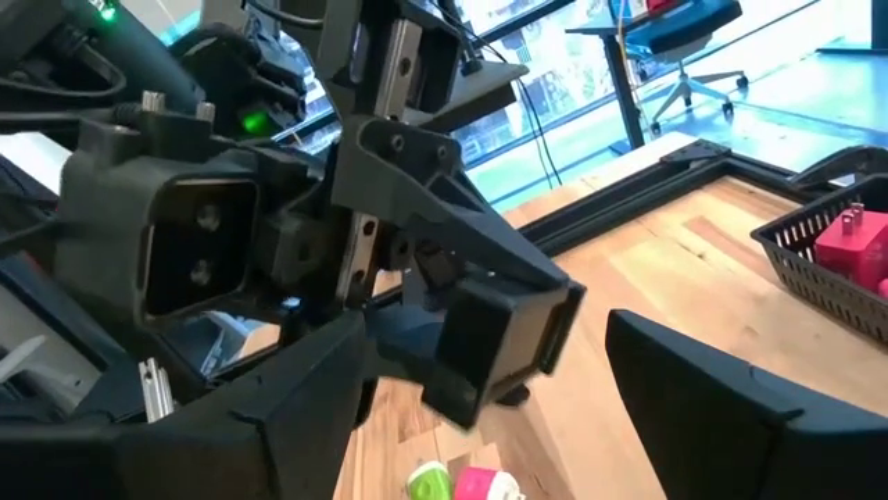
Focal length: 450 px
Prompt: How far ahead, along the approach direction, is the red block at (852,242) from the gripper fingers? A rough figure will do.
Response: I'd say 192 mm.

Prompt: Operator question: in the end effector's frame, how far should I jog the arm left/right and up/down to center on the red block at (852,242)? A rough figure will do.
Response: It's 264 mm to the right and 47 mm down.

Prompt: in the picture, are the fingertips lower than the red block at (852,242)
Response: Yes.

